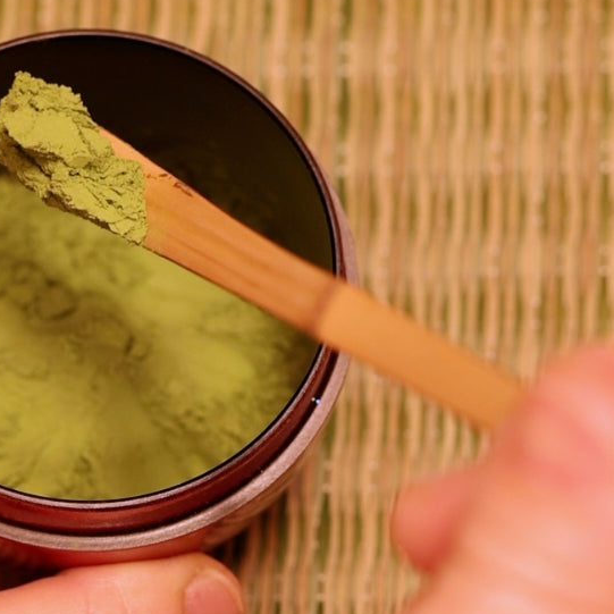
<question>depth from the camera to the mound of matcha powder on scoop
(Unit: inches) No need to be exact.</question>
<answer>It's 10 inches away.</answer>
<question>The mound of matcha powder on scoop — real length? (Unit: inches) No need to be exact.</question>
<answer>I'd say 1 inch.</answer>
